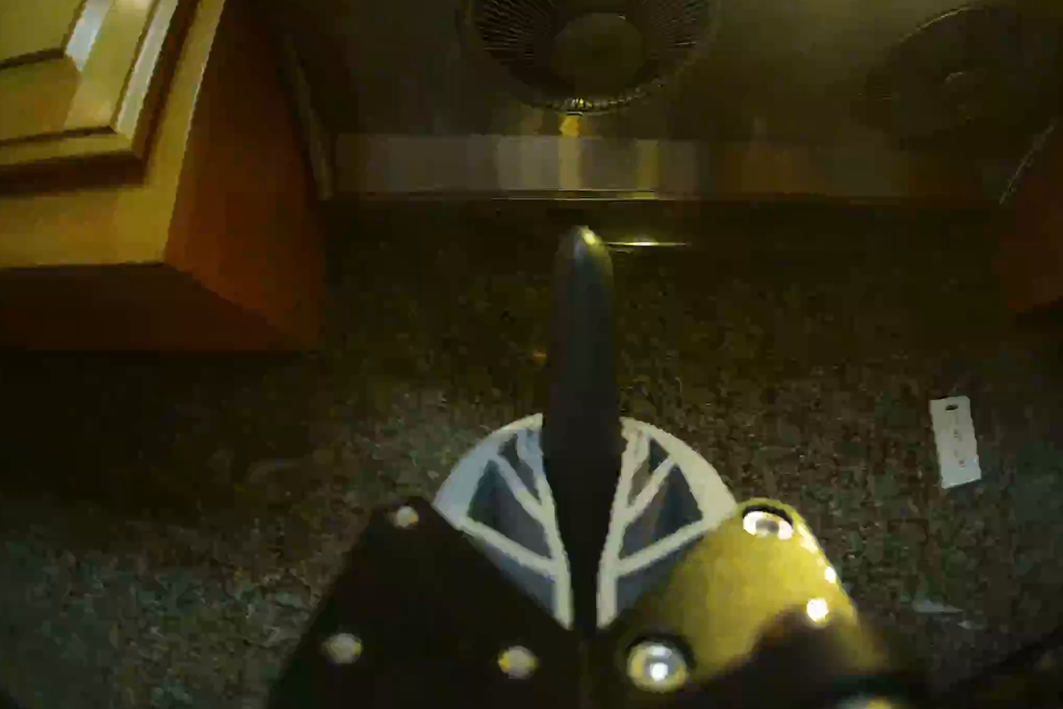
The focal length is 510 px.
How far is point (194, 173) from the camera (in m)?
0.28
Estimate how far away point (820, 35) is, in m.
0.42
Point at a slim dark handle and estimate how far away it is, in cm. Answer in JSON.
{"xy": [580, 428], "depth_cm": 10.0}
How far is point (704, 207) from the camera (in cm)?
59.2
